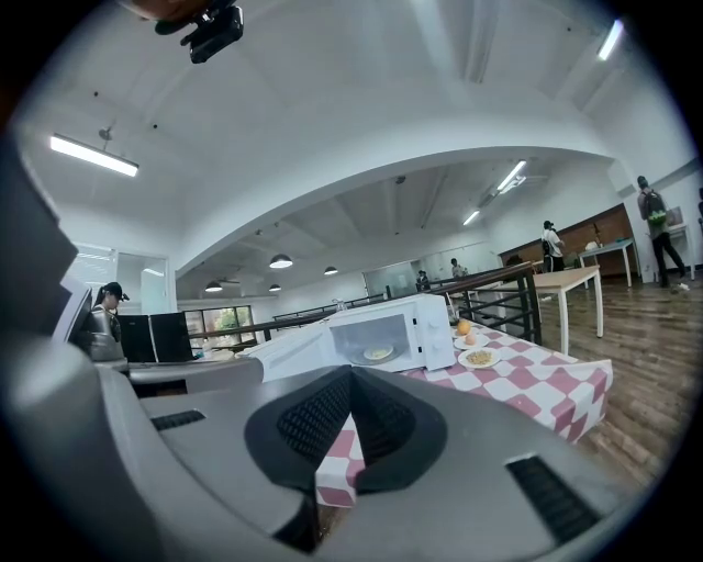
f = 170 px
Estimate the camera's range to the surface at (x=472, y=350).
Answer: 0.512m
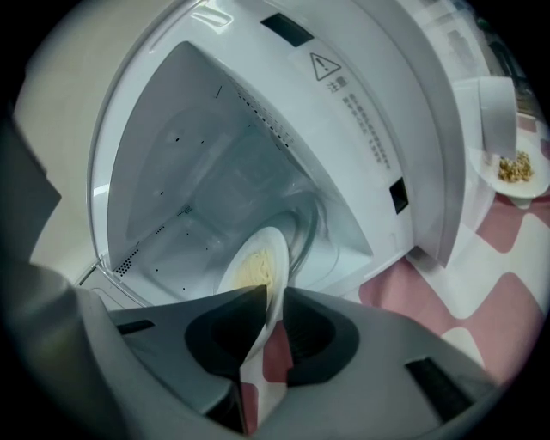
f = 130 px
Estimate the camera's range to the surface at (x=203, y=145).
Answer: 0.184m
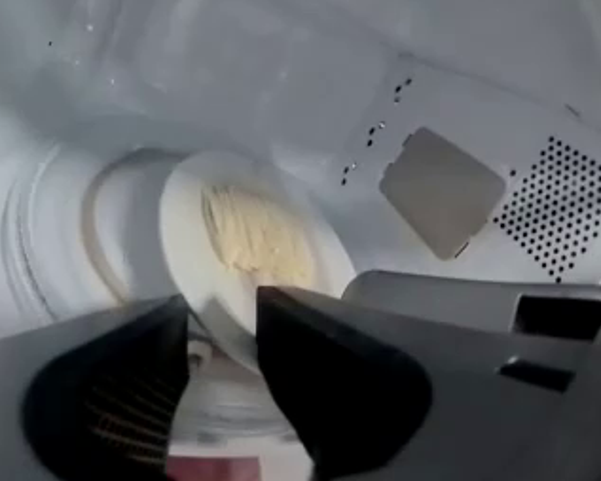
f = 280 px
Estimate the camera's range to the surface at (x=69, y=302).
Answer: 0.088m
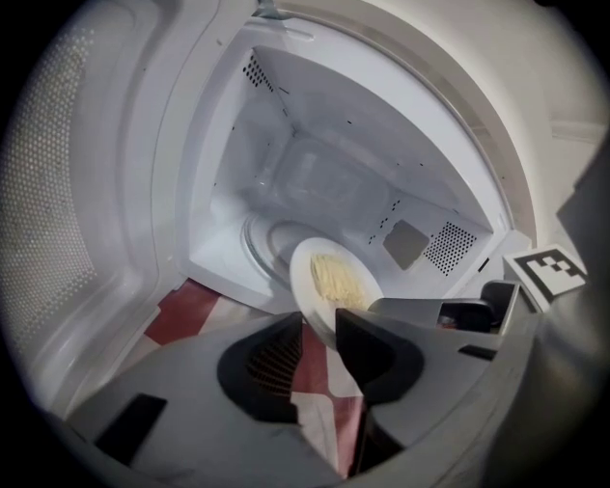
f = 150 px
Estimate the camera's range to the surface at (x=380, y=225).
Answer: 0.334m
